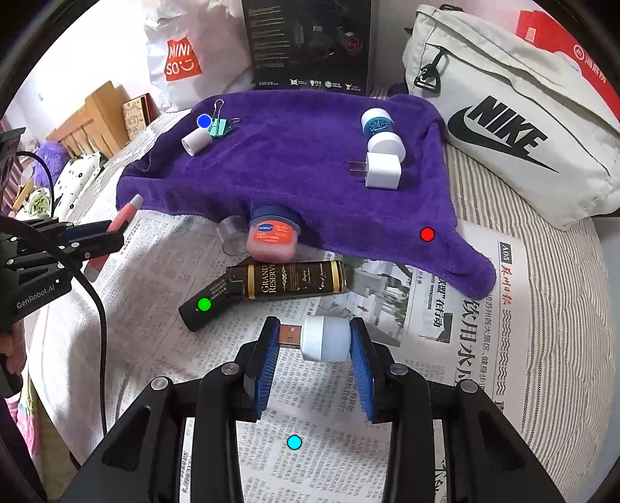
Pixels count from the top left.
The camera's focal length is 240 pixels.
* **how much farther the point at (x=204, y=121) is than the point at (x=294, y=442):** 17cm.
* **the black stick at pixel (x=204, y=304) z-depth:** 15cm.
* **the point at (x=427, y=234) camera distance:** 14cm.
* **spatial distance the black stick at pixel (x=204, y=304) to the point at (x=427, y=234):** 15cm.
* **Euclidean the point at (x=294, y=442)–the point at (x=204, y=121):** 39cm.
